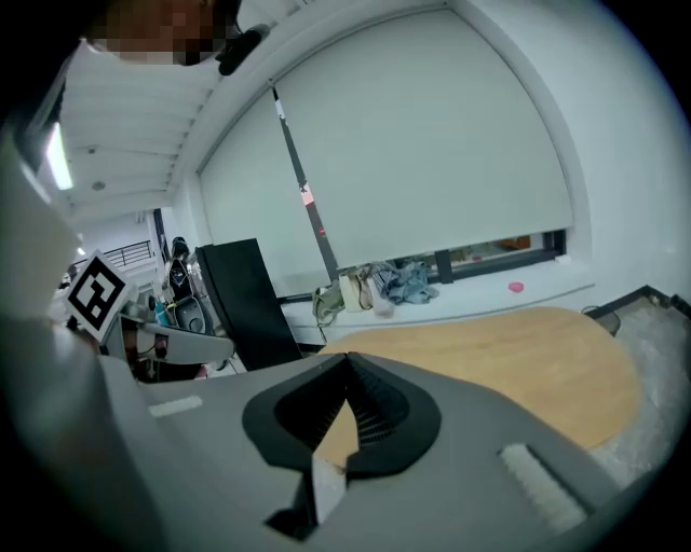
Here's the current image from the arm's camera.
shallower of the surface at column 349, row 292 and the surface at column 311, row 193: The surface at column 349, row 292.
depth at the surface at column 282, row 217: 1278 mm.
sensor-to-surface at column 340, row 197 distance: 1082 mm.
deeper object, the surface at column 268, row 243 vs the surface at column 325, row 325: The surface at column 268, row 243.
